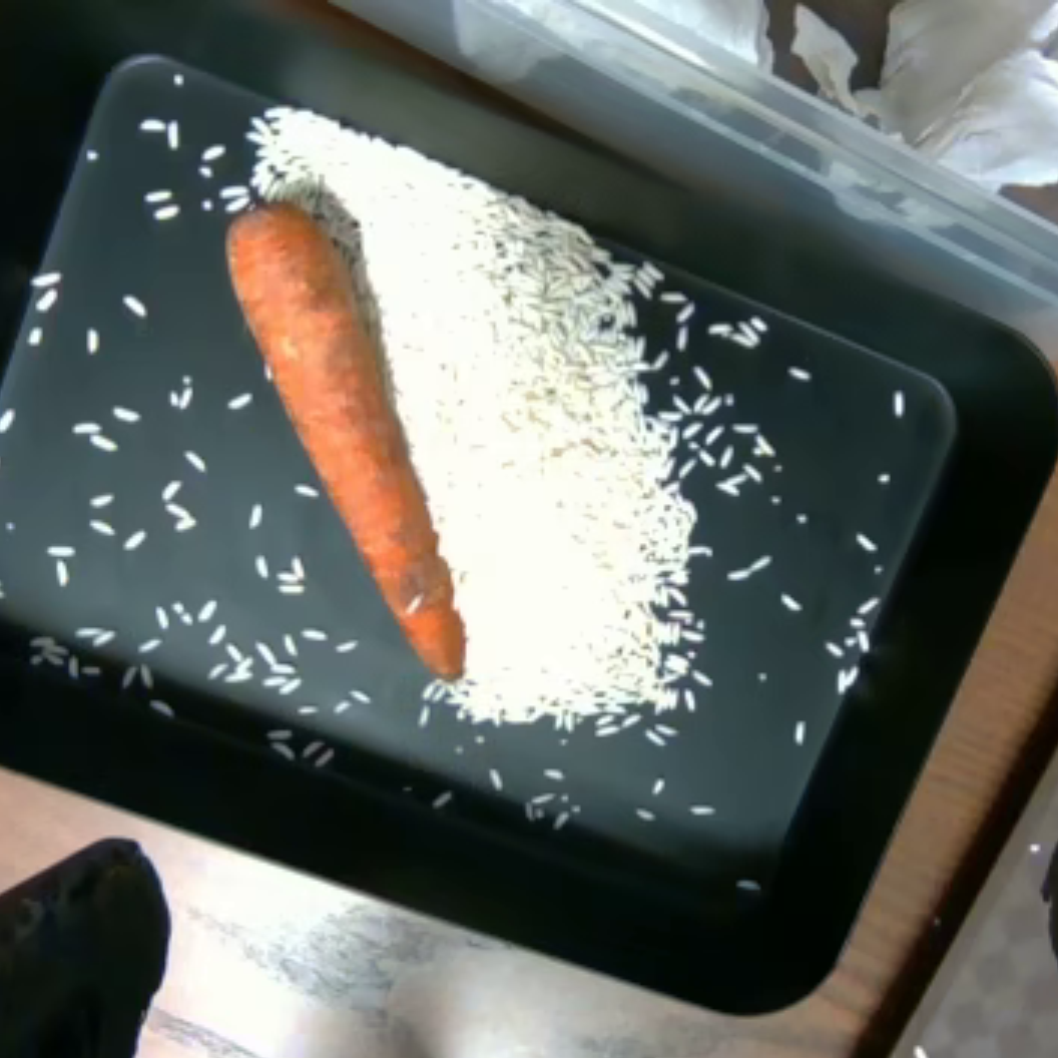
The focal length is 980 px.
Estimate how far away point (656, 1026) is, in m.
0.296
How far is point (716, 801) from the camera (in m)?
0.286
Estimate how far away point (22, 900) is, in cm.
7.9
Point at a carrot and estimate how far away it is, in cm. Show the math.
Position in the image: (287, 269)
Opposite edges: (263, 211), (450, 677)
Span in pixels = √((450 − 263)² + (677 − 211)²) = 502 px
Physical span ≈ 12.8 cm
Distance from the camera = focal length × physical span / span in pixels = 980 × 12.8 / 502 = 25.0 cm
